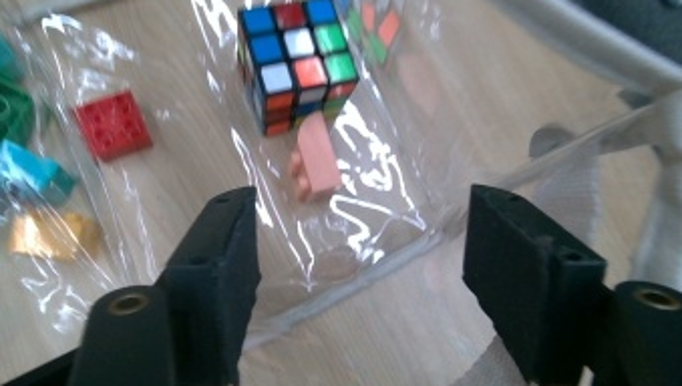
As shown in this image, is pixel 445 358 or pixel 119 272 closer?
pixel 119 272

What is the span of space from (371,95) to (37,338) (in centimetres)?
24.9

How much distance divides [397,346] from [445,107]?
0.559 feet

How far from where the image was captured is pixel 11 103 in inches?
9.22

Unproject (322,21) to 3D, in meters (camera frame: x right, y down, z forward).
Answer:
(-0.010, -0.098, 0.247)

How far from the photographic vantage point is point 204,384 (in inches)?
2.77

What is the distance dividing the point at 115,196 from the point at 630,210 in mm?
365

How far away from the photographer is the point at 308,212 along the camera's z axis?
280 mm

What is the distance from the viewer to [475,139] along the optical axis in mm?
322

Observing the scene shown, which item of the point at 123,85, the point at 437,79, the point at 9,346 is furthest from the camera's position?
the point at 437,79

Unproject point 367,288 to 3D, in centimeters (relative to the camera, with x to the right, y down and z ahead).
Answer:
(1.6, 6.0, 27.8)

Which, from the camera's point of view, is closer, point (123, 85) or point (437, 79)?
point (123, 85)

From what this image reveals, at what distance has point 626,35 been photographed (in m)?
1.278

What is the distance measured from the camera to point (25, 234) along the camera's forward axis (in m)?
0.222

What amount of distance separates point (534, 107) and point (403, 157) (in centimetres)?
11.9

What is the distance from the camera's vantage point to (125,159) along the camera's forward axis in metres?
0.260

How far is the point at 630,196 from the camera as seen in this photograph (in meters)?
0.343

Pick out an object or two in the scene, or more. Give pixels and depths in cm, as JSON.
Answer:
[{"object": "pink brick", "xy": [316, 159], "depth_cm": 25.5}, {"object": "red brick", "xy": [115, 125], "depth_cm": 24.4}]
